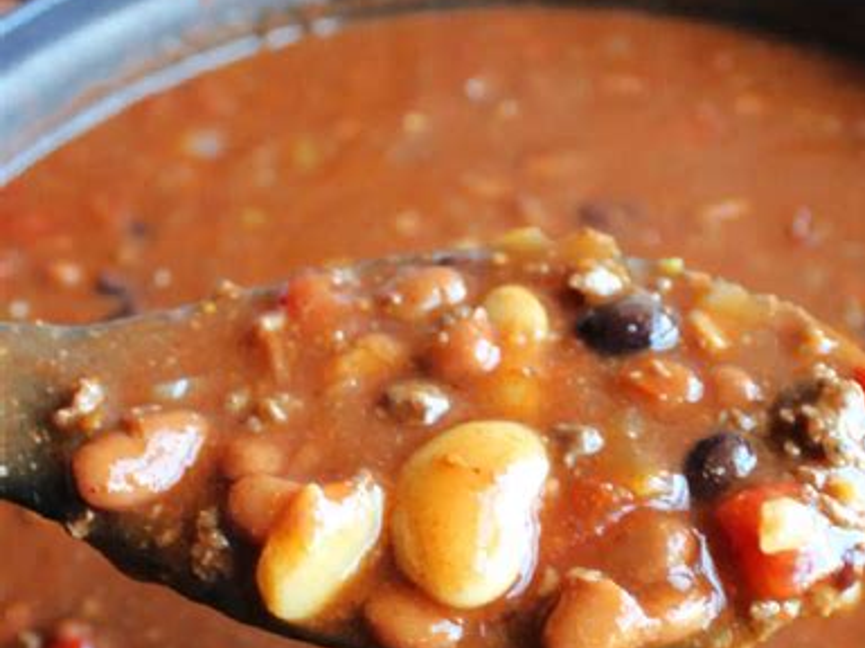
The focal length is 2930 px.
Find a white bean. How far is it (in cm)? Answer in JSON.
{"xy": [318, 547], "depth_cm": 30.8}
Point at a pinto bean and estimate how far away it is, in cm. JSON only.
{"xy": [138, 460], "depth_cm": 31.3}
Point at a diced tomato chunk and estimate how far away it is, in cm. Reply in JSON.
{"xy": [755, 559], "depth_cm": 30.7}
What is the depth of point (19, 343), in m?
0.329
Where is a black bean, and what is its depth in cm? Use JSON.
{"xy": [629, 325], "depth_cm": 32.2}
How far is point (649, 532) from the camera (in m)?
0.309
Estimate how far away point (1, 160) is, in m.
0.421
